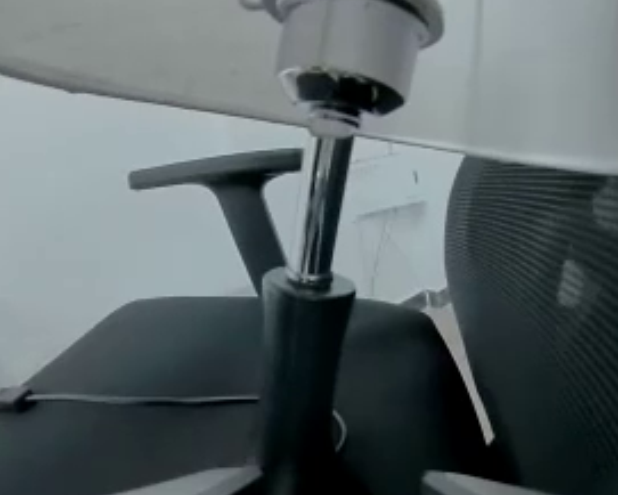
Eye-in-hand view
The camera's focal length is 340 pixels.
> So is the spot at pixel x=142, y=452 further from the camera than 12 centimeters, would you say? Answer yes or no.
yes
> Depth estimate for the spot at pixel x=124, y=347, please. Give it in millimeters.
approximately 350 millimeters
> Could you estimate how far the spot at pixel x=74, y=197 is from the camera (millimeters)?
approximately 920 millimeters
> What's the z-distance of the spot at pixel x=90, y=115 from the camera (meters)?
approximately 0.927 meters
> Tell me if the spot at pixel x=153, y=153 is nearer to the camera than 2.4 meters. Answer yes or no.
yes
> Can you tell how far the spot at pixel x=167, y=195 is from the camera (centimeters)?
approximately 103.9 centimeters
